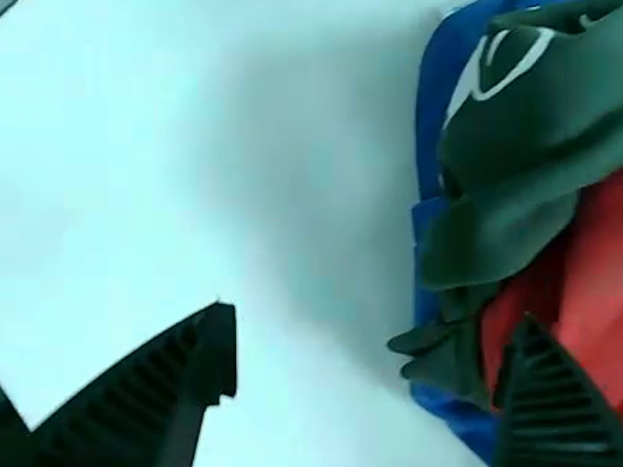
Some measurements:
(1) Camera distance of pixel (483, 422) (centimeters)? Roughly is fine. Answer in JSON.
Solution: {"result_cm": 27}
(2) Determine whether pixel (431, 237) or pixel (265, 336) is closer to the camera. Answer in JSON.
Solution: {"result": "pixel (431, 237)"}
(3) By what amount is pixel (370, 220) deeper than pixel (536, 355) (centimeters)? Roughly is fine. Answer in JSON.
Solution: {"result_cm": 17}
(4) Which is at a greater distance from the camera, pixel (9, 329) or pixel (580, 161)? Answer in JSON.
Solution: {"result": "pixel (9, 329)"}
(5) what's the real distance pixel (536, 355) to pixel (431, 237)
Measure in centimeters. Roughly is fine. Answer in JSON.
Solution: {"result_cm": 7}
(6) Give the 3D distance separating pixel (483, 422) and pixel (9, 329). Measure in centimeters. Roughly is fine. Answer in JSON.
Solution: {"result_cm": 22}
